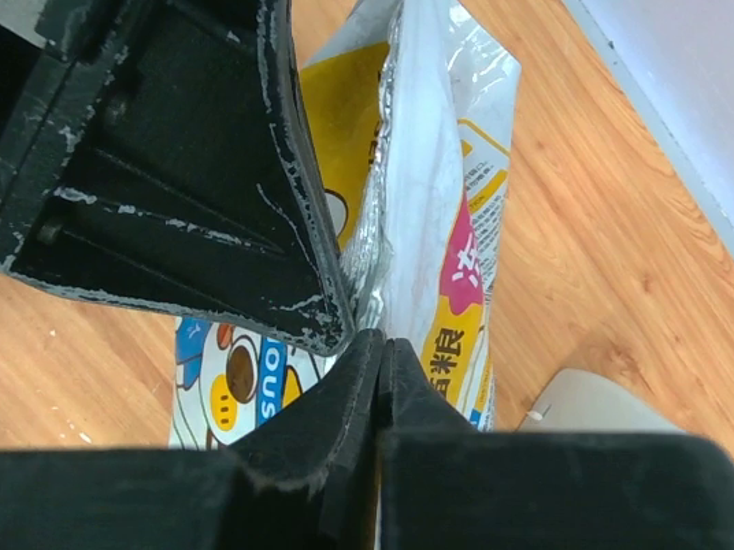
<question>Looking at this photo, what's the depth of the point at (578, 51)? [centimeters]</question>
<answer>48.5 cm</answer>
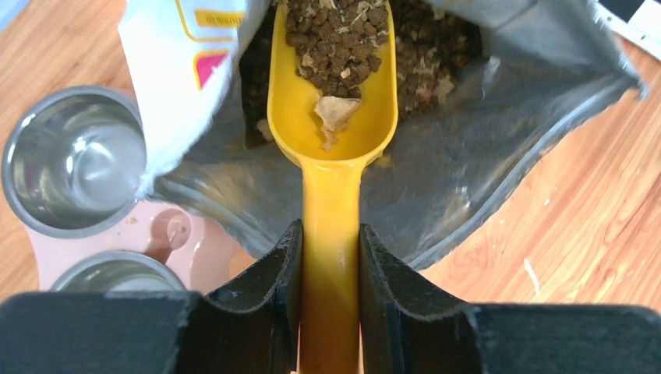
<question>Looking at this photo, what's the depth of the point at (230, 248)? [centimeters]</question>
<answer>31.2 cm</answer>
